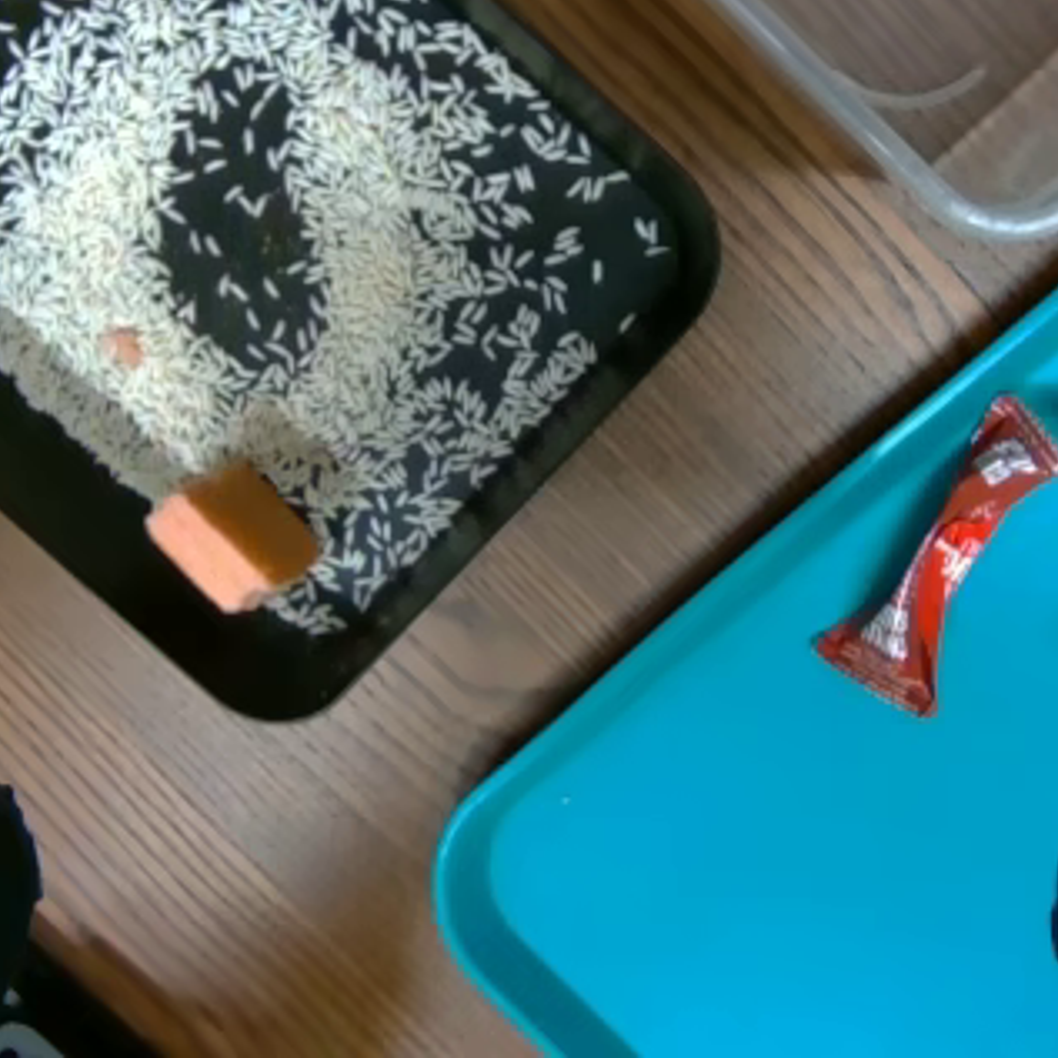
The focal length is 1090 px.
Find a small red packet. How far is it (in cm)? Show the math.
Location: (882, 652)
Endpoints: (867, 686), (1050, 440)
Size in pixels = √((1050 − 867)² + (686 − 440)²) = 307 px
Physical size ≈ 8.1 cm
Distance from the camera = focal length × physical size ÷ size in pixels = 1090 × 8.1 ÷ 307 = 28.8 cm
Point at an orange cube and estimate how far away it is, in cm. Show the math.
Location: (228, 529)
Endpoints: (185, 487), (282, 584)
Size in pixels = √((282 − 185)² + (584 − 487)²) = 137 px
Physical size ≈ 3.6 cm
Distance from the camera = focal length × physical size ÷ size in pixels = 1090 × 3.6 ÷ 137 = 28.6 cm
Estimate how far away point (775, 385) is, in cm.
30.0
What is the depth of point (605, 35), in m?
0.285
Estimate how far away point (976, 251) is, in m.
0.286
